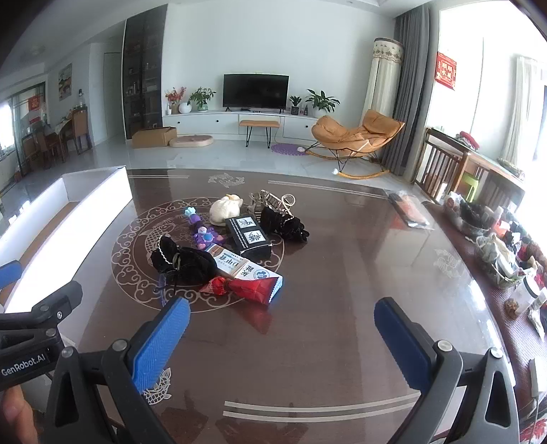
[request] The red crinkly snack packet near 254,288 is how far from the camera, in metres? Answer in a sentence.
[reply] The depth of the red crinkly snack packet near 254,288 is 0.274 metres.
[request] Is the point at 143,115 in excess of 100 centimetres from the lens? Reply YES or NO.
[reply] YES
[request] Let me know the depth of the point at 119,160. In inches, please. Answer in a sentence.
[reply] Looking through the camera, the point at 119,160 is about 92.3 inches away.
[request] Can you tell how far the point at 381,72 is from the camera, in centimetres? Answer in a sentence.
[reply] From the viewpoint of this photo, the point at 381,72 is 199.3 centimetres away.
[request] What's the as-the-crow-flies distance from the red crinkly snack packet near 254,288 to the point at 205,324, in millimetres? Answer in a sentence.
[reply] The segment joining the red crinkly snack packet near 254,288 and the point at 205,324 has a length of 92 millimetres.
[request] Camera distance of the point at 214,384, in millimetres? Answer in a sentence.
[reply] The point at 214,384 appears at a camera distance of 203 millimetres.
